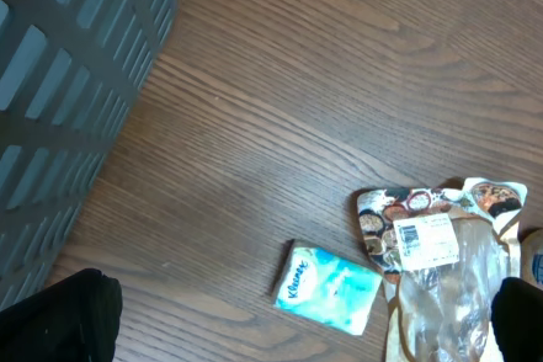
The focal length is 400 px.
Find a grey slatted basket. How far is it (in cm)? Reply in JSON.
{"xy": [42, 5], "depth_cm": 12.5}
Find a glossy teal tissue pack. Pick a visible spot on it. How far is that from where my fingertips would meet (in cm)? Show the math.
Where the fingertips would meet: at (298, 294), depth: about 9.5 cm
Glossy teal tissue pack: at (326, 287), depth: about 30.9 cm
Ahead = object depth - fingertip depth = 30.9 - 9.5 = 21.4 cm
Right of the fingertips: about 2.0 cm
Down from the fingertips: about 7.1 cm
Total distance = sqrt(ahead^2 + right^2 + down^2) = sqrt(21.4^2 + 2.0^2 + 7.1^2) = 22.6 cm
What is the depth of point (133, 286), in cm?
31.4
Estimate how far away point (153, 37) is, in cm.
28.3
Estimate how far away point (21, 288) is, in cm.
24.0
